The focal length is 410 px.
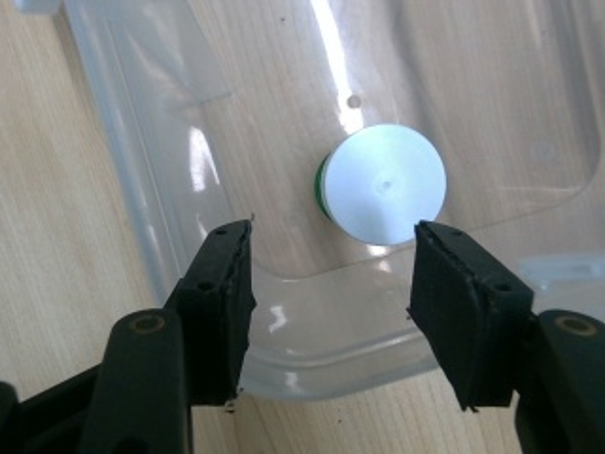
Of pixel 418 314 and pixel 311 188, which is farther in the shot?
pixel 311 188

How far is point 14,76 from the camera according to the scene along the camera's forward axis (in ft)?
0.599

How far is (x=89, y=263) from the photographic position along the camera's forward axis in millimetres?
191

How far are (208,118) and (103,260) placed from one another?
83 mm

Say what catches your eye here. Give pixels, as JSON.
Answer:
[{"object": "clear plastic bin", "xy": [144, 218]}, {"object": "white cap", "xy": [382, 182]}]

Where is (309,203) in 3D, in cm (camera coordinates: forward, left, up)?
(19.1, -0.3, 1.1)

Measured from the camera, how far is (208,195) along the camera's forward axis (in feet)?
0.622

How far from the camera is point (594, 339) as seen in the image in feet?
0.211

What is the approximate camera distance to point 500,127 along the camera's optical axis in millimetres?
191

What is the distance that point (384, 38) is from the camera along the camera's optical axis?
185 mm

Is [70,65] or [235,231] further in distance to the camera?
[70,65]

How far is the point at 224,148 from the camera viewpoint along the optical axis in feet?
0.616

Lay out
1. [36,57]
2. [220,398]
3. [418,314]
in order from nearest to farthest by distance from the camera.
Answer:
[220,398], [418,314], [36,57]

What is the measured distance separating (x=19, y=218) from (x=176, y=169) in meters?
0.077

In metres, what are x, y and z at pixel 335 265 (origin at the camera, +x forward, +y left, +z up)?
(0.194, -0.016, -0.018)

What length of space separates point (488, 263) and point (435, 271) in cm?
1.2

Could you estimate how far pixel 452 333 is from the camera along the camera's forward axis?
0.082 m

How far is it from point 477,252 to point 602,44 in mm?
171
